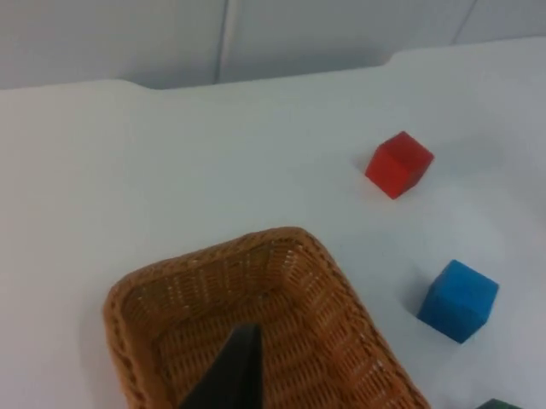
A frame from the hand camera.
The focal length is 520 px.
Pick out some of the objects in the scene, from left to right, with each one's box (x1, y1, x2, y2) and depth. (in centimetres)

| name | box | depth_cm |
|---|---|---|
| brown wicker basket | [103, 228, 429, 409] | 45.0 |
| red cube | [365, 131, 434, 199] | 58.4 |
| blue cube | [418, 260, 498, 343] | 48.4 |

